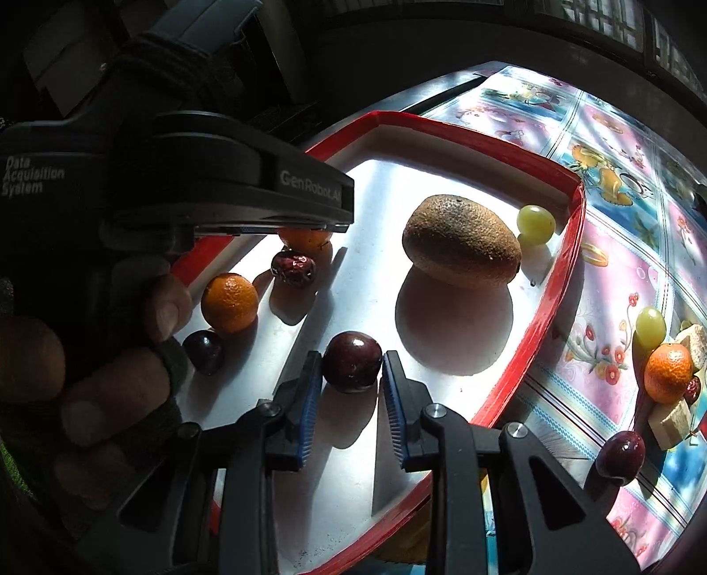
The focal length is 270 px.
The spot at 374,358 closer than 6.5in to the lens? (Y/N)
Y

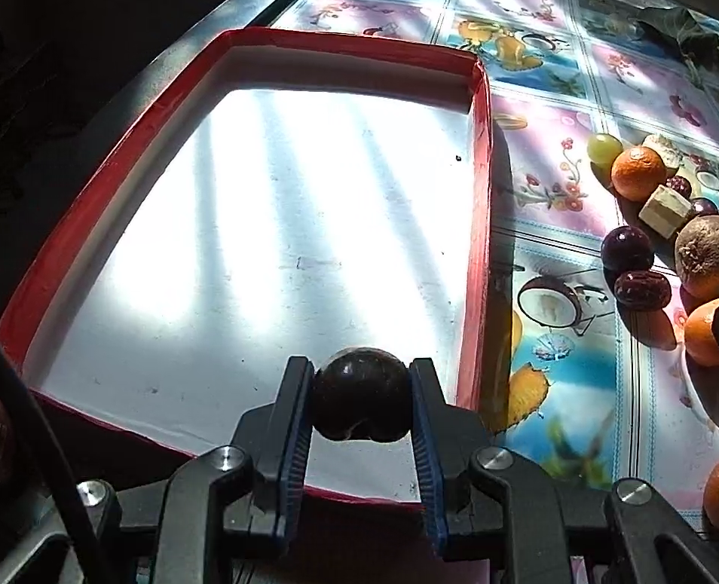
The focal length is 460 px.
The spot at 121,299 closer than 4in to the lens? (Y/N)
N

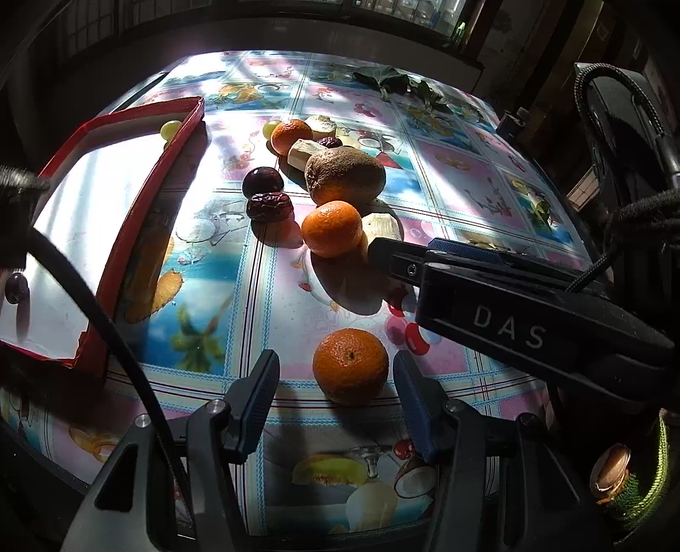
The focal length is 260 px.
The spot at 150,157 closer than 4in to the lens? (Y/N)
N

